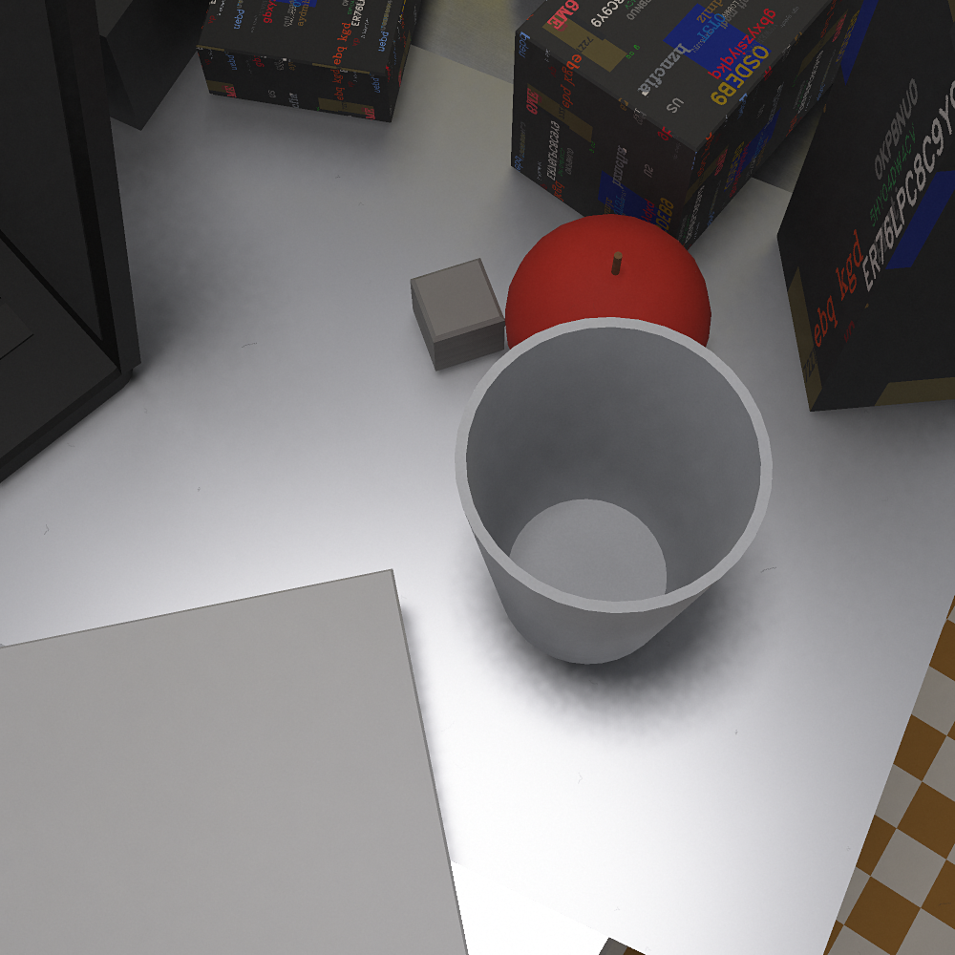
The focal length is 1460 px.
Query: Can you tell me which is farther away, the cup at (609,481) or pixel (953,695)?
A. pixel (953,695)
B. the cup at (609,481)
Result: A.
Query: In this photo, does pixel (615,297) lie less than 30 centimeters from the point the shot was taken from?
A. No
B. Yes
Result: A.
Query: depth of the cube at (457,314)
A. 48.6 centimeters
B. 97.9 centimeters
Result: A.
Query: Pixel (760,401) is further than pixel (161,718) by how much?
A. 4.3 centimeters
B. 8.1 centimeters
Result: B.
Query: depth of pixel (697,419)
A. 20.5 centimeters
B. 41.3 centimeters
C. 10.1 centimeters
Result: B.
